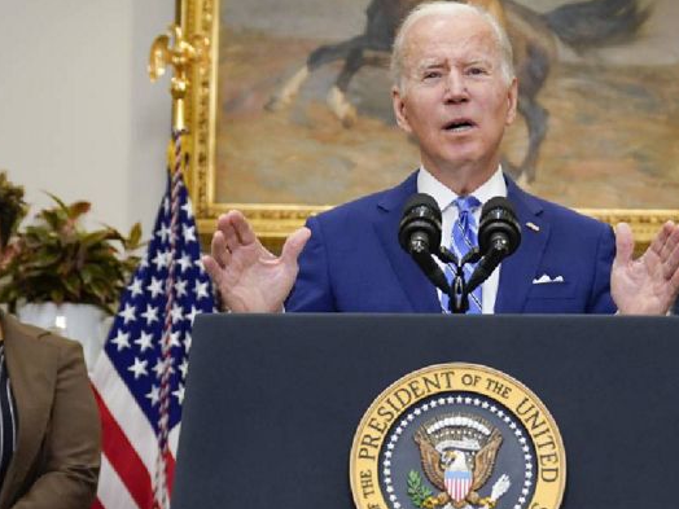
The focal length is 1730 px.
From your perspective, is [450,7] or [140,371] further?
[140,371]

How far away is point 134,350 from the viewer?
4790 mm

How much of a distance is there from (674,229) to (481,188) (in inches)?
15.2

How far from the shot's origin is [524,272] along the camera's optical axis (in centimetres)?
251

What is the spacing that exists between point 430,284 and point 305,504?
792mm

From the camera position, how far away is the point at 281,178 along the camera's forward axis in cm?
538

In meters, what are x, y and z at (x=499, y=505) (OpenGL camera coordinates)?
(0.16, -0.25, -1.74)

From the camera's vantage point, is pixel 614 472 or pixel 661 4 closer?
pixel 614 472

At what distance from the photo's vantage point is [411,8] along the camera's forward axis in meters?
5.46

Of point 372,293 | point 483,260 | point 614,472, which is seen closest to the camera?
point 614,472

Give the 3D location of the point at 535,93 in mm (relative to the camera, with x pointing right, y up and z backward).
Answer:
(614, 503, -5400)

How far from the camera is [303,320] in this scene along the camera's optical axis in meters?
1.84

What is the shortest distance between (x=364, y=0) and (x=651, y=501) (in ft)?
12.7

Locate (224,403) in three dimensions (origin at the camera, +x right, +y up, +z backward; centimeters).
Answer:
(-12, -15, -181)

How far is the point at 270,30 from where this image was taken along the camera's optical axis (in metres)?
5.47

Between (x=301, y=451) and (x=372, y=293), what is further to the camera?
(x=372, y=293)

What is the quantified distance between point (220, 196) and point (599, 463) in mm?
3684

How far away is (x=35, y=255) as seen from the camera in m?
5.01

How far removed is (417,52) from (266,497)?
3.45 feet

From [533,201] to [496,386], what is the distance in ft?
2.99

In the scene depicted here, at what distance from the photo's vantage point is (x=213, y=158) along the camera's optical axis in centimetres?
538

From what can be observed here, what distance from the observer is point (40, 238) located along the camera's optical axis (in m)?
5.03

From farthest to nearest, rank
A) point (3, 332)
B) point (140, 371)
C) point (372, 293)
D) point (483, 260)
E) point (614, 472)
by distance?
point (140, 371), point (3, 332), point (372, 293), point (483, 260), point (614, 472)
